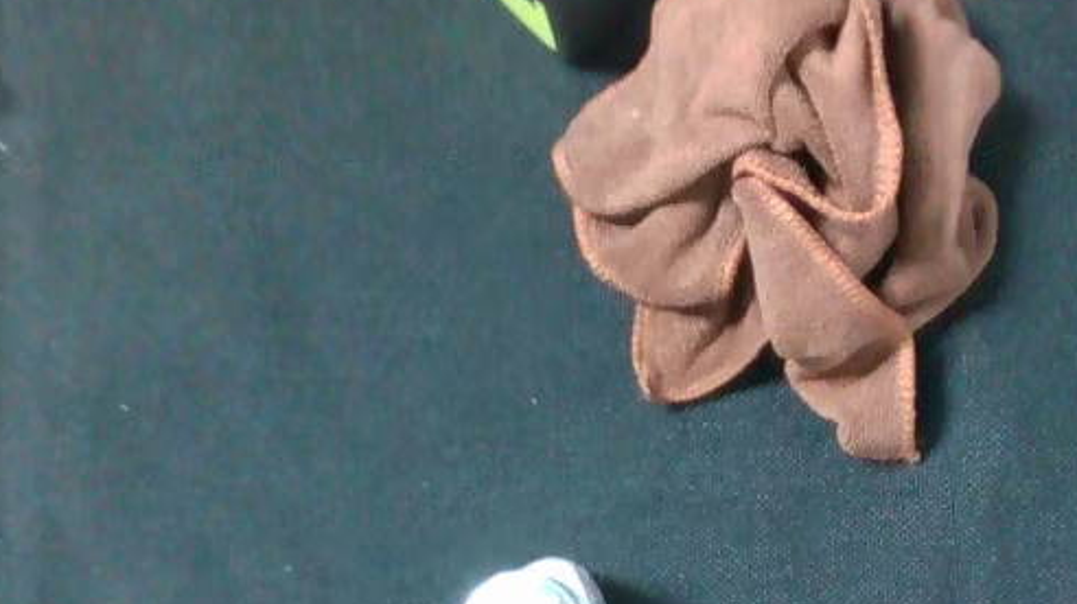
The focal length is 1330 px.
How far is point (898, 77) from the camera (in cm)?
38.6
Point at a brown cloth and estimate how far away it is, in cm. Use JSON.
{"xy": [769, 184], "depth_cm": 37.0}
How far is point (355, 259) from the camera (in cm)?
44.6
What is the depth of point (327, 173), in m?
0.450
